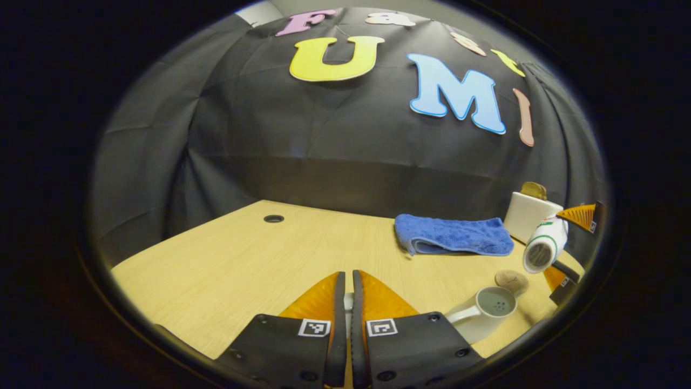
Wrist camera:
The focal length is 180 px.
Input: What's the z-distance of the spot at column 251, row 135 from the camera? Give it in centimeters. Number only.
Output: 56.7
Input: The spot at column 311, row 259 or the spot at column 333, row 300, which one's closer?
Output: spot at column 333, row 300
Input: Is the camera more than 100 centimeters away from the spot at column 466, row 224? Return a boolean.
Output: False
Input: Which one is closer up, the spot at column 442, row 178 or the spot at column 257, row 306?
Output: spot at column 257, row 306
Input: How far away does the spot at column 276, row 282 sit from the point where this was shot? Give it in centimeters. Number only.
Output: 23.0
